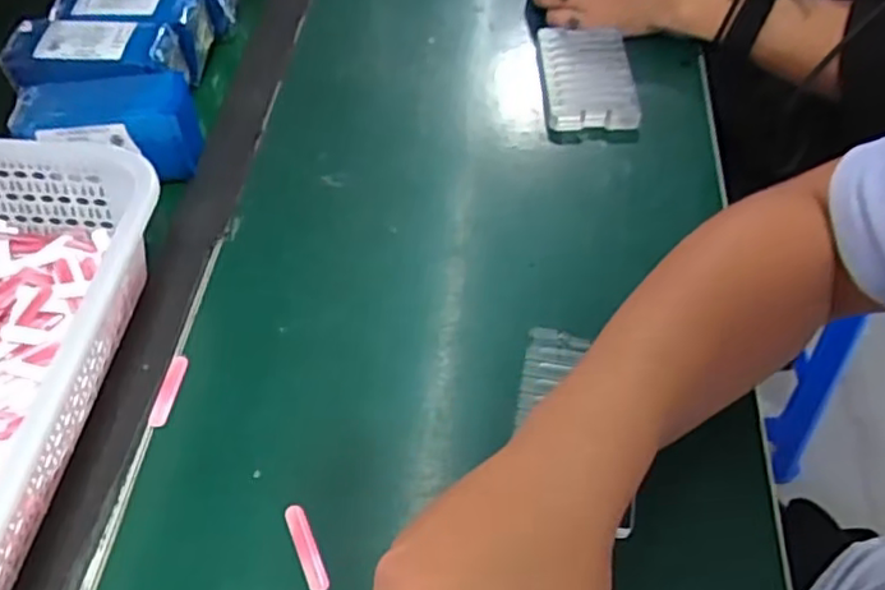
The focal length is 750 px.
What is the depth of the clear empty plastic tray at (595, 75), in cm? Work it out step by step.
Edge pixels: (581, 30), (581, 135)
Physical size ≈ 8.6 cm
Size in the image = 135 - 30 = 105 px
Depth = focal length × physical size / size in the image = 750 × 8.6 / 105 = 61.4 cm
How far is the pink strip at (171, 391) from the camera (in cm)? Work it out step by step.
Edge pixels: (183, 355), (154, 429)
Physical size ≈ 4.9 cm
Size in the image = √((183 - 154)² + (429 - 355)²) = 79 px
Depth = focal length × physical size / size in the image = 750 × 4.9 / 79 = 46.5 cm
